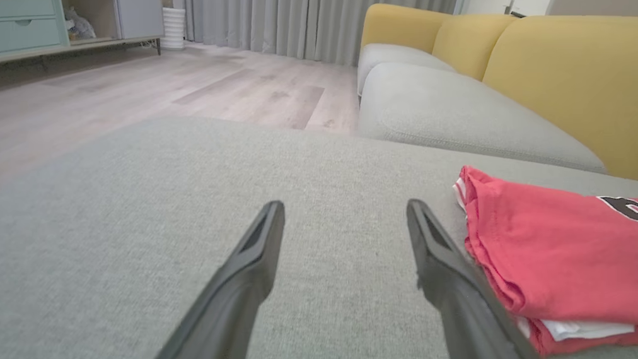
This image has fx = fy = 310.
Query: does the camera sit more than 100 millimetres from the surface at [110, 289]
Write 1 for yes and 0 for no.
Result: 1
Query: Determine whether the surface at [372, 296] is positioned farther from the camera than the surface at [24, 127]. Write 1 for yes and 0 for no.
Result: 0
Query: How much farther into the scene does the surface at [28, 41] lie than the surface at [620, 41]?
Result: 880 millimetres.
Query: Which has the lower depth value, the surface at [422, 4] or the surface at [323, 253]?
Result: The surface at [323, 253].
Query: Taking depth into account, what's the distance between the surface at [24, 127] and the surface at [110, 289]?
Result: 1478 millimetres.
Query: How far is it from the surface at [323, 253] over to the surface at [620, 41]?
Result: 1018 millimetres.
